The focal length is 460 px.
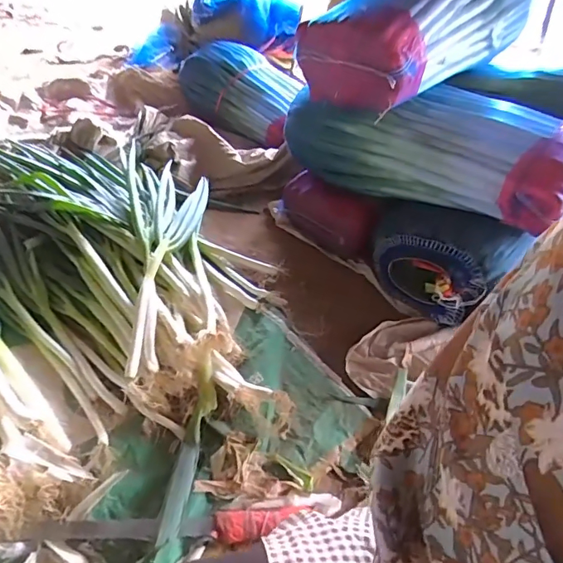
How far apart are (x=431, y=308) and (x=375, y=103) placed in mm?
460

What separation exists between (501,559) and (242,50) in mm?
1798

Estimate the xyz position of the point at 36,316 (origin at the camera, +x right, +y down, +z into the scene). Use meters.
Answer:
(-0.524, 0.073, 1.010)

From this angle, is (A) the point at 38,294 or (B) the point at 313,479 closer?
(B) the point at 313,479

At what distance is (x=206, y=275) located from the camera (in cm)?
113.9

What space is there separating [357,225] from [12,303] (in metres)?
0.81

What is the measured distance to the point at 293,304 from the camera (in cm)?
110.3

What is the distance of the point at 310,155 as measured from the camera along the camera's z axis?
113.0cm

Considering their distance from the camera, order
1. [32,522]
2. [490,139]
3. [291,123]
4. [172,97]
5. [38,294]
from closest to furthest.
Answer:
[32,522]
[490,139]
[38,294]
[291,123]
[172,97]

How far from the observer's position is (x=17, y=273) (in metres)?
1.07

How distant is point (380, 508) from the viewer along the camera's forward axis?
10.36 inches

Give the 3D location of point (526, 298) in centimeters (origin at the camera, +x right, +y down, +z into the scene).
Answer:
(10.2, 0.7, 19.2)

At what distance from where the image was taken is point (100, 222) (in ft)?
3.67

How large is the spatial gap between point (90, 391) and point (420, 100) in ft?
2.99

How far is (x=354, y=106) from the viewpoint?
3.246 feet

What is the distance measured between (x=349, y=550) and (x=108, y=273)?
84.4 centimetres

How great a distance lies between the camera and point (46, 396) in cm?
89.0

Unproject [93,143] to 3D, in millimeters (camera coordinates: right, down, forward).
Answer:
(-586, -430, 1439)

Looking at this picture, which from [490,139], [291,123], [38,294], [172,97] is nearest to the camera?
[490,139]

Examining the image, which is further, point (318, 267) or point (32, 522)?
point (318, 267)

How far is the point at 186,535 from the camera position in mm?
718

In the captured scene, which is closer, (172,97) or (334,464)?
(334,464)

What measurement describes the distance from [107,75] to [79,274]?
1.27 m
